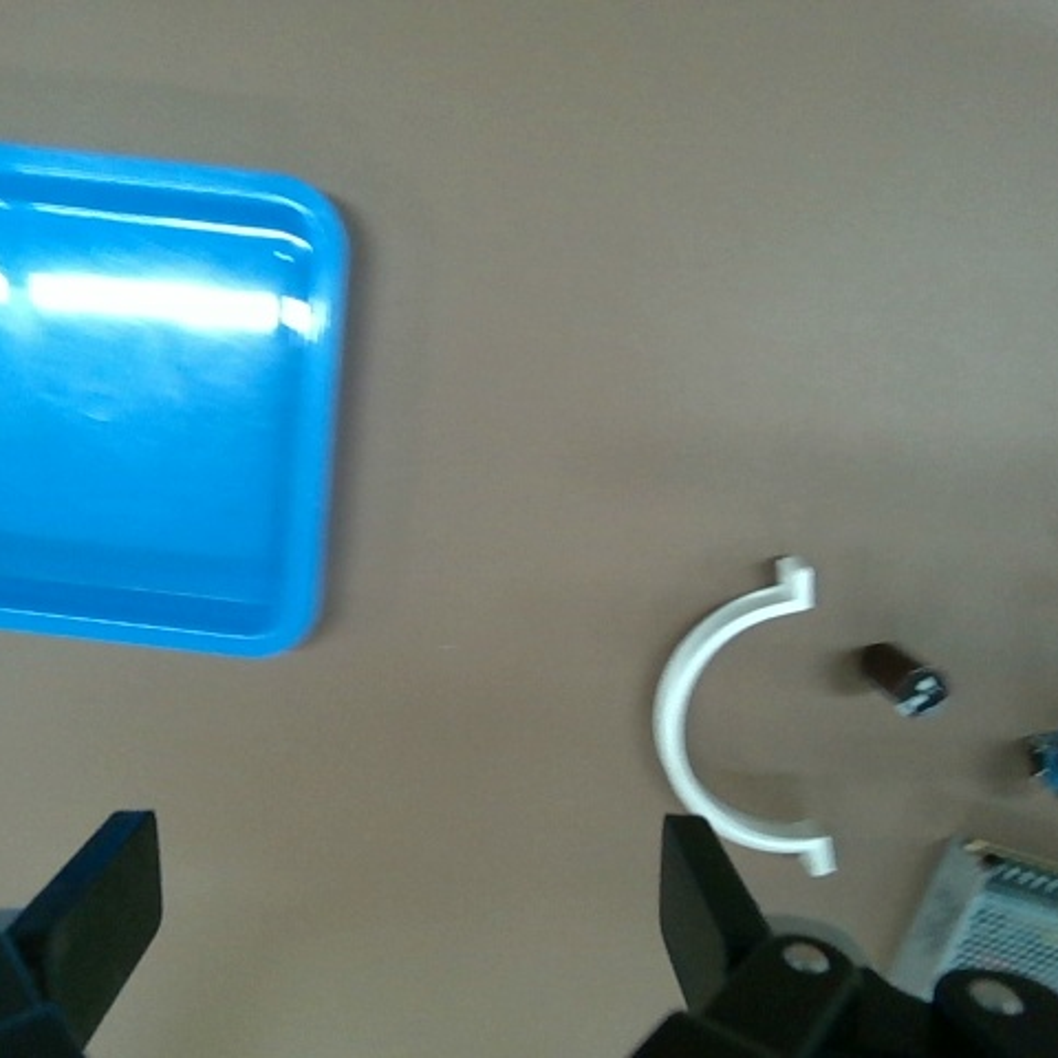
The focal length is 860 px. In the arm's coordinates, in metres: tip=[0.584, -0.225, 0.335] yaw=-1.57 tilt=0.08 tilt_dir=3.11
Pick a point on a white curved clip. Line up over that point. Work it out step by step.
White curved clip: pixel (792, 596)
Going straight down, the gripper lands at: (447, 548)
Gap right in the picture: about 0.198 m
Gap up in the picture: about -0.028 m
Picture right, in the arm's axes = (cos(yaw), sin(yaw)) = (cos(-1.57), sin(-1.57)) = (0.001, -1.000)
Picture up, in the arm's axes = (-sin(yaw), cos(yaw)) = (1.000, 0.001)
Move = gap right * picture right + gap up * picture up = 0.198 * (0.001, -1.000) + (-0.028) * (1.000, 0.001) = (-0.028, -0.198) m
Target = tip + move = (0.584, -0.225) + (-0.028, -0.198) = (0.556, -0.423) m
Distance to move = sqrt((-0.028)^2 + (-0.198)^2) = 0.200 m
Lined up already (within 0.02 m)? 0.200 >= 0.02, so no
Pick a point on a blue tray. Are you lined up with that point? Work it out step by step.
Blue tray: pixel (47, 369)
Going straight down, the gripper lands at: (447, 548)
Gap right in the picture: about -0.227 m
Gap up in the picture: about 0.109 m
Picture right, in the arm's axes = (cos(yaw), sin(yaw)) = (cos(-1.57), sin(-1.57)) = (0.001, -1.000)
Picture up, in the arm's axes = (-sin(yaw), cos(yaw)) = (1.000, 0.001)
Move = gap right * picture right + gap up * picture up = -0.227 * (0.001, -1.000) + 0.109 * (1.000, 0.001) = (0.109, 0.227) m
Target = tip + move = (0.584, -0.225) + (0.109, 0.227) = (0.693, 0.002) m
Distance to move = sqrt(0.109^2 + 0.227^2) = 0.252 m
Lined up (within 0.02 m)? 0.252 >= 0.02, so no
